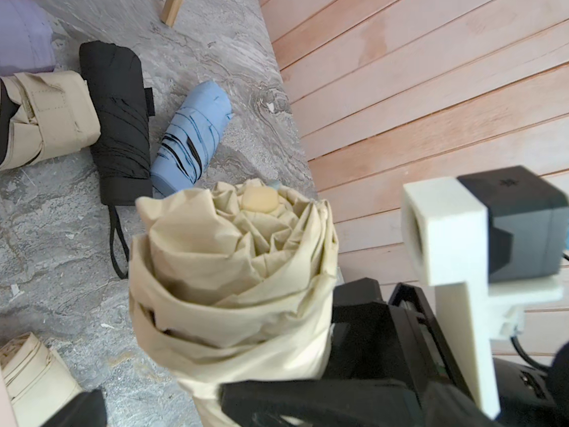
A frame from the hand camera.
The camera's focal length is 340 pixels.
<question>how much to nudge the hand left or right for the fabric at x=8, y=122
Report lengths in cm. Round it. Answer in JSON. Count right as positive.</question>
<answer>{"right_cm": -19}</answer>
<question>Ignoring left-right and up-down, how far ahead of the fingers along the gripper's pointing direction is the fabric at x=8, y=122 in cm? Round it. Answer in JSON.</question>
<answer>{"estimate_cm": 19}</answer>
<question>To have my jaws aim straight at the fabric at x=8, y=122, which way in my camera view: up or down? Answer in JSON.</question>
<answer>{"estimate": "up"}</answer>
